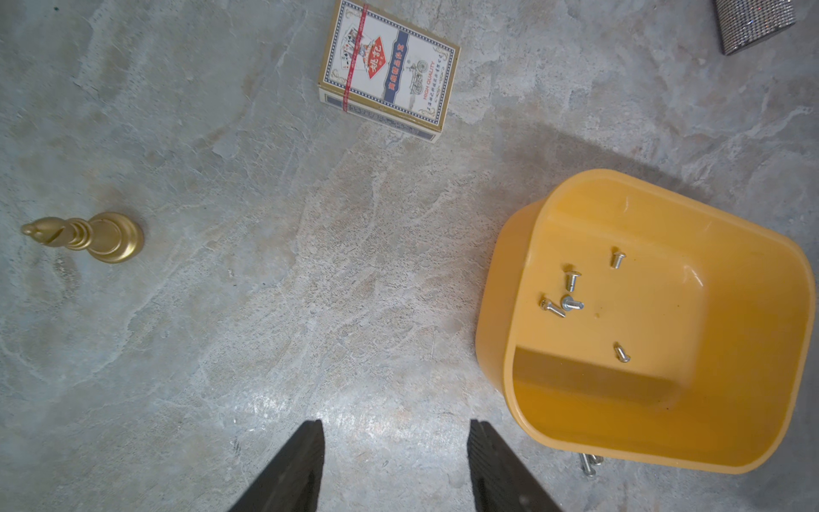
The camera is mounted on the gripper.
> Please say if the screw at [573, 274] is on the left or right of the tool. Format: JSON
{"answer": "right"}
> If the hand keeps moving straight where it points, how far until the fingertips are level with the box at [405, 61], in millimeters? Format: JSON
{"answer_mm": 168}
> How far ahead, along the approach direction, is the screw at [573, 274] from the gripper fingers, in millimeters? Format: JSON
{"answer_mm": 145}
